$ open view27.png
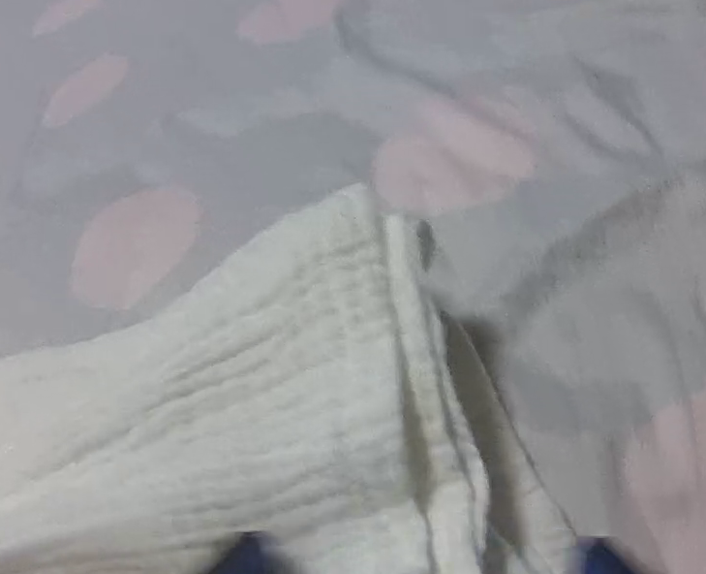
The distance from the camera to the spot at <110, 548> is 18 cm.
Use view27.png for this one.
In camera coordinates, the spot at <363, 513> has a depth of 16 cm.
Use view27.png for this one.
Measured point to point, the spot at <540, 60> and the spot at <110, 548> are 27 cm apart.
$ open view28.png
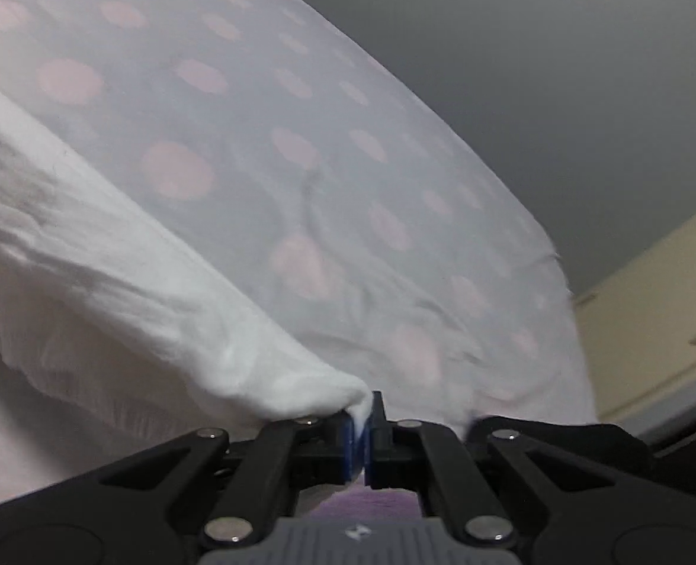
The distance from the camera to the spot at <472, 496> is 6 cm.
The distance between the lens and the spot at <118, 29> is 39 cm.
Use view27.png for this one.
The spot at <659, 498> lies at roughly 18 cm from the camera.
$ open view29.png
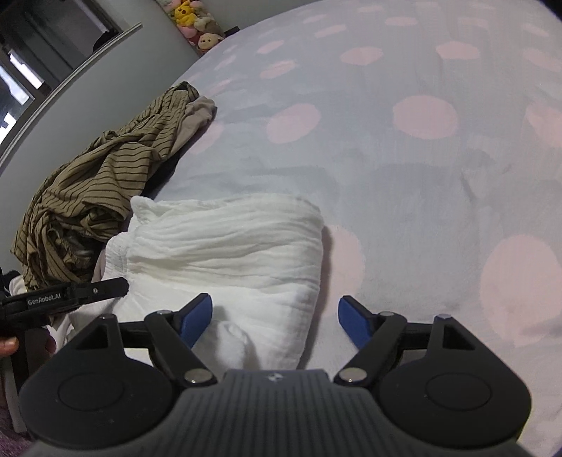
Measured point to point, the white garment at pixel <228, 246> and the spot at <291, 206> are 5 cm apart.
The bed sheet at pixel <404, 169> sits 19 cm from the camera.
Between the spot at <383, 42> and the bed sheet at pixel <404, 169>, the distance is 29 cm.
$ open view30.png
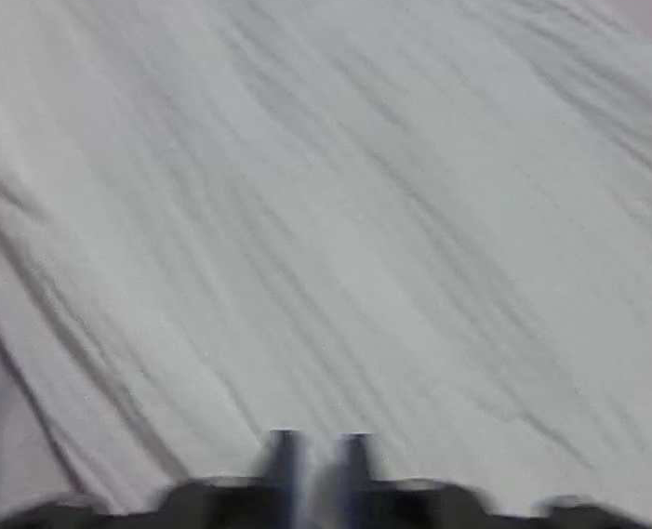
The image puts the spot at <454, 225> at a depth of 22 cm.
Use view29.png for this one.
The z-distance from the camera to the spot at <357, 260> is 17 cm.
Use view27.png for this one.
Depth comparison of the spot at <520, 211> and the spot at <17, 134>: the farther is the spot at <17, 134>.
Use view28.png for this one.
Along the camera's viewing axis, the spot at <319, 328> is 36 cm out.
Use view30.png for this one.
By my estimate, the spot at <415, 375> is 19 cm from the camera.
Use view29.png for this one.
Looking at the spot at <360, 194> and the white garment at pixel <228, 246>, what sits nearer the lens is the white garment at pixel <228, 246>.
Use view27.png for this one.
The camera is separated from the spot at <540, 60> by 32 cm.
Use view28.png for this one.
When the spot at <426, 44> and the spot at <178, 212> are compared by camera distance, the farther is the spot at <426, 44>.
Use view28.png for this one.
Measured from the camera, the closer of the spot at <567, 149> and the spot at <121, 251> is the spot at <121, 251>.
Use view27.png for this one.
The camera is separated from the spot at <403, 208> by 28 cm.
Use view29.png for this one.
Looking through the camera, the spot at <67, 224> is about 28 cm away.
